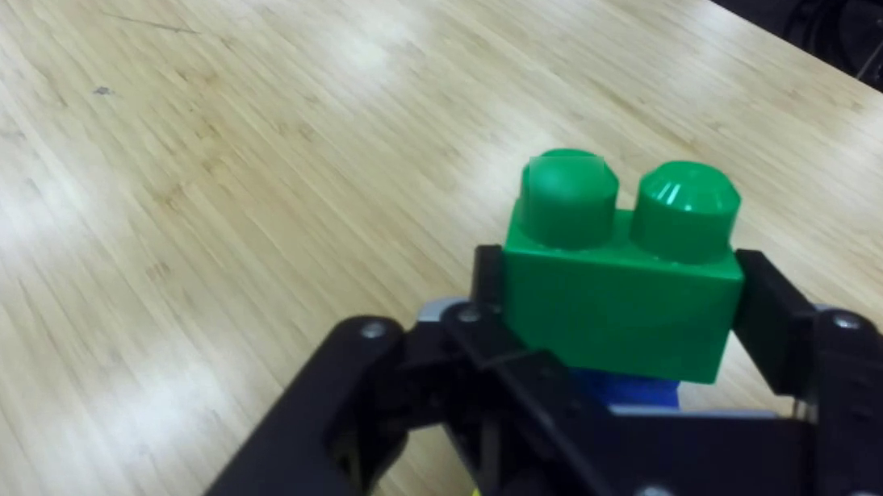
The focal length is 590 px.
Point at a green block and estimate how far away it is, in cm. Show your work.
Location: (617, 310)
Edge pixels: (503, 250), (743, 278)
Size in pixels = sqrt((743 - 503)^2 + (278 - 250)^2) = 242 px
True size ≈ 6.0 cm
Depth = focal length * true size / size in pixels = 590 * 6.0 / 242 = 14.6 cm
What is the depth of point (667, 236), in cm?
14.8
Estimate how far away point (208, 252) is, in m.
0.260
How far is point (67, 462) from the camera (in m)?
0.205
